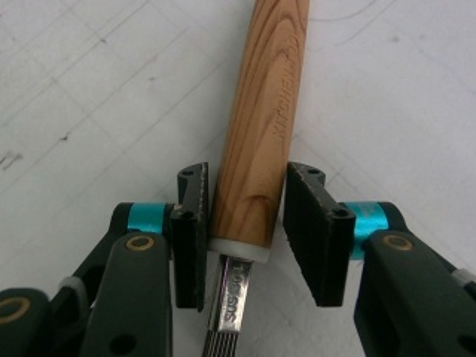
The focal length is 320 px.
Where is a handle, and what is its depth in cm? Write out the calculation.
Location: (255, 159)
Endpoints: (230, 120), (290, 132)
Span in the image = sqrt((290 - 230)^2 + (132 - 120)^2) = 61 px
Actual span: about 1.7 cm
Depth = focal length * actual span / span in the image = 320 * 1.7 / 61 = 8.9 cm
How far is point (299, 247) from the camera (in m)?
0.08
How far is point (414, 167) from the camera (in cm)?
11.2
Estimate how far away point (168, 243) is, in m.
0.07
